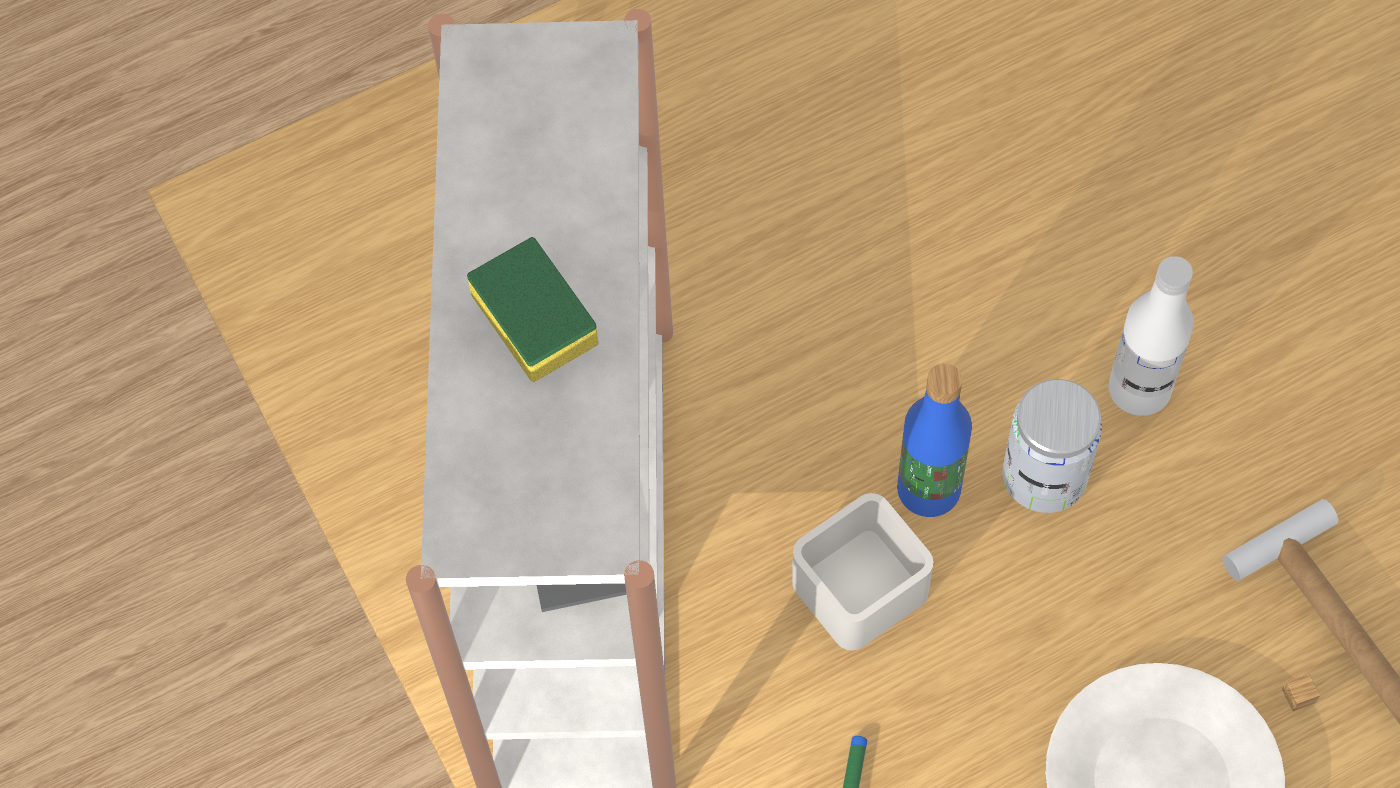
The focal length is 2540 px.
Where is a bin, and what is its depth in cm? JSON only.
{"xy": [861, 571], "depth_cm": 234.5}
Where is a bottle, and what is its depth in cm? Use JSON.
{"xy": [935, 446], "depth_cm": 223.8}
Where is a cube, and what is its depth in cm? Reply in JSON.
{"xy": [1300, 692], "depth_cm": 226.4}
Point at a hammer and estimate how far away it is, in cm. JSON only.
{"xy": [1318, 591], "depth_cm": 230.3}
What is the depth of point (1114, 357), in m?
2.438
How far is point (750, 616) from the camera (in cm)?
233.1
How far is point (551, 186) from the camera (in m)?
1.916
